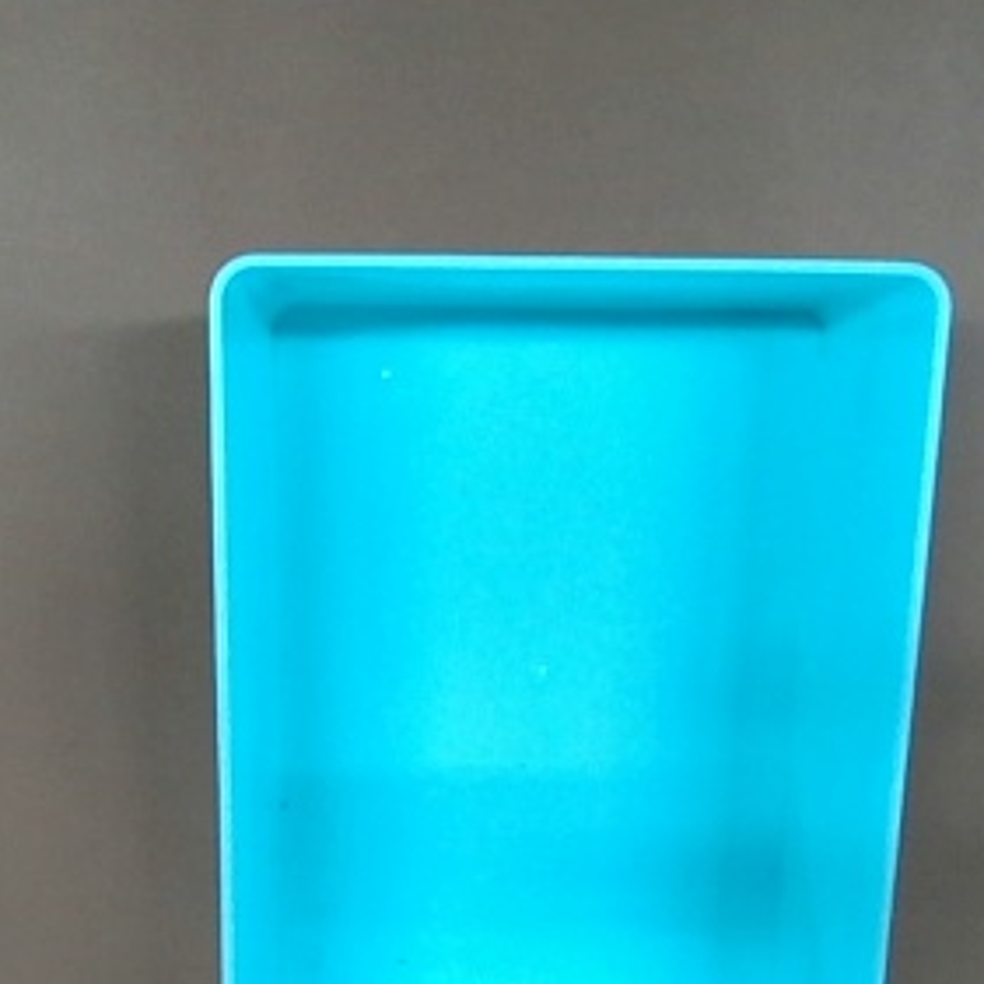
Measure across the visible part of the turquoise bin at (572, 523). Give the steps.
True span ≈ 23.4 cm
Edges: (218, 697), (908, 704)
Span in pixels = √((908 - 218)² + (704 - 697)²) = 690 px
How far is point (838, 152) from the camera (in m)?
0.505
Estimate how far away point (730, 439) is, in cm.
52.4
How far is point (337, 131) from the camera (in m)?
0.506
